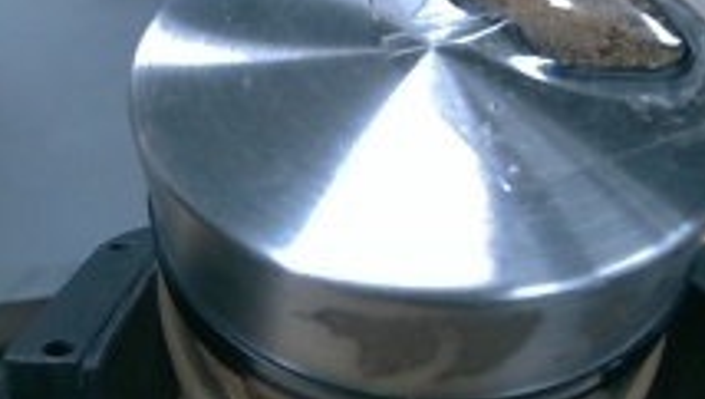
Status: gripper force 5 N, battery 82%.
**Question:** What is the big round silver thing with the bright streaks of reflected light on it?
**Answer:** It looks like a round metal lid.

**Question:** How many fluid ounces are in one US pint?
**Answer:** 16 US fluid ounces.

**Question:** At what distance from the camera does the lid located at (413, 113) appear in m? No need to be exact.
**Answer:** Roughly 0.06 m.

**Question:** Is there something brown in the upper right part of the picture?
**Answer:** Yes, there is something brown and grainy-looking near the upper right.

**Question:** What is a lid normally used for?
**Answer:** A lid is used to cover a container and keep its contents inside.

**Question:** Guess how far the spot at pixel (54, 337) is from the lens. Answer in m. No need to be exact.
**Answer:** I'd estimate 0.07 m.

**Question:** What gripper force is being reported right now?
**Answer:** The reported gripper force is 5 N.

